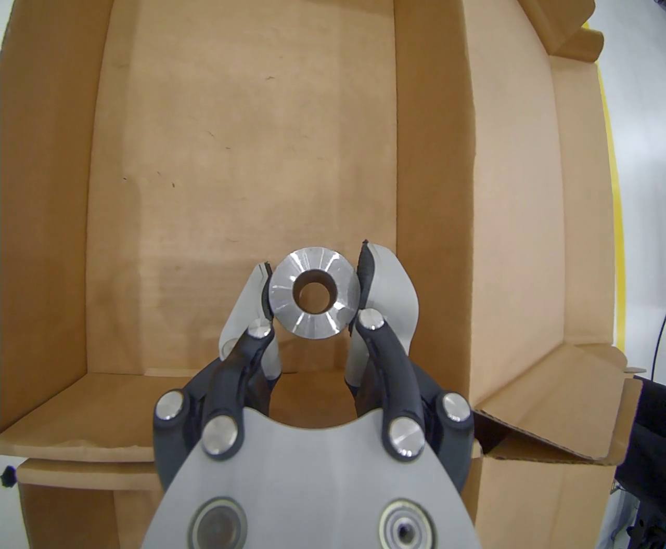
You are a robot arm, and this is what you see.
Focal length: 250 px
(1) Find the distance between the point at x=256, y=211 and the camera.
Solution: 166 mm
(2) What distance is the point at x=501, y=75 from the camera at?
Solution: 143 mm
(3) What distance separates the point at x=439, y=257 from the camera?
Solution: 141 mm
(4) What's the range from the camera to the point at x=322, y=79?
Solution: 173 mm
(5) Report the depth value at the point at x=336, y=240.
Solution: 175 mm
